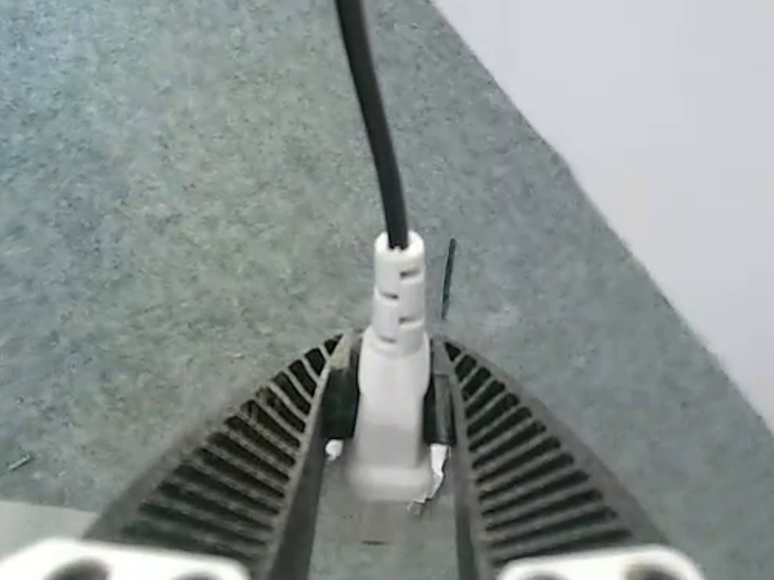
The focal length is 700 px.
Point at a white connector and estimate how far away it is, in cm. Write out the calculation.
Location: (387, 464)
Endpoints: (360, 367), (430, 367)
Apparent size = 430 - 360 = 70 px
True size ~ 1.2 cm
Depth = focal length * true size / apparent size = 700 * 1.2 / 70 = 12.0 cm
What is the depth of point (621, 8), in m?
0.473
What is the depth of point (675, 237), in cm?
49.3
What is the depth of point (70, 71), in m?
0.449
